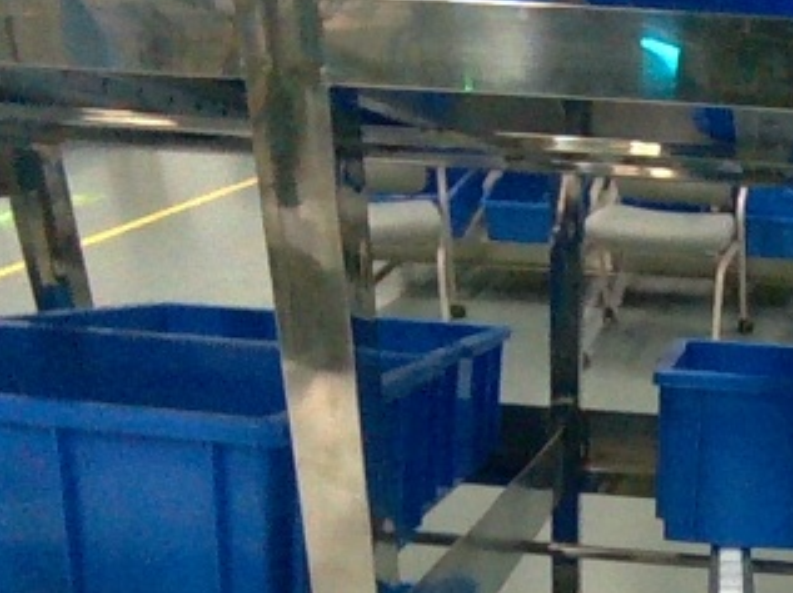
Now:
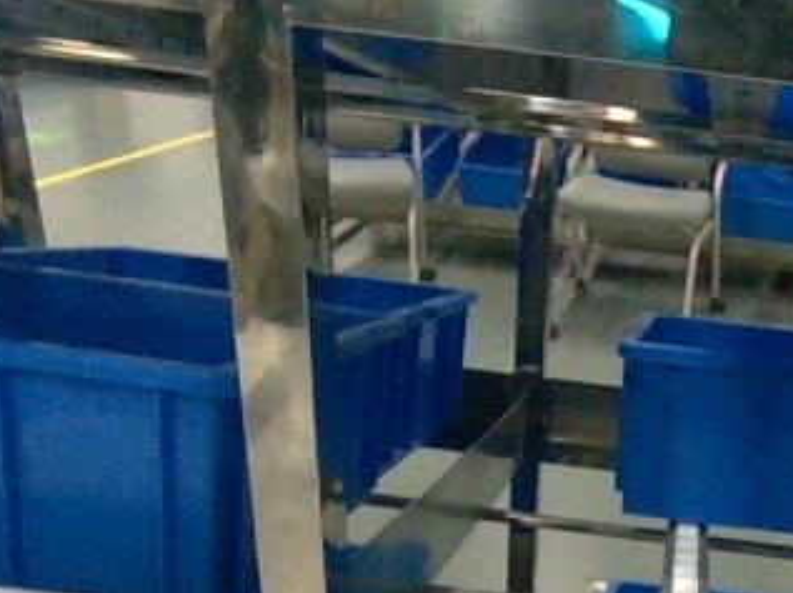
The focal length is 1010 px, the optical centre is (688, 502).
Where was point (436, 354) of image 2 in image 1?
[473, 390]
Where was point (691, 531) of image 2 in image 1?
[735, 555]
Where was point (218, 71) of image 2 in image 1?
[262, 132]
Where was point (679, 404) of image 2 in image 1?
[716, 429]
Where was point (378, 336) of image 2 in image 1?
[420, 376]
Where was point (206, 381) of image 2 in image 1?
[256, 432]
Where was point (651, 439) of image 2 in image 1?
[690, 465]
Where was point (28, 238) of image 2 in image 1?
[75, 299]
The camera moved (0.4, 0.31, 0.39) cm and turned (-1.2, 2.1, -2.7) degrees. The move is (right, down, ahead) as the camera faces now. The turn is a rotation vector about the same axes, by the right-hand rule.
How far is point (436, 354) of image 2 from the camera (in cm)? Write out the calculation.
Match in image 1: (473, 390)
Lens distortion: small
Without the rotation = (473, 390) rotated by (1.2, -2.1, 2.7) degrees = (439, 356)
Shift in x = 439 - 436 = 3 px, too small to triangulate
Depth by eye ~ 110.9 cm
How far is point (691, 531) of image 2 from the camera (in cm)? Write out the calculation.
Match in image 1: (735, 555)
Lens distortion: small
Without the rotation = (735, 555) rotated by (1.2, -2.1, 2.7) degrees = (696, 535)
Shift in x = 696 - 691 = 5 px, too small to triangulate
Depth by eye ~ 98.1 cm
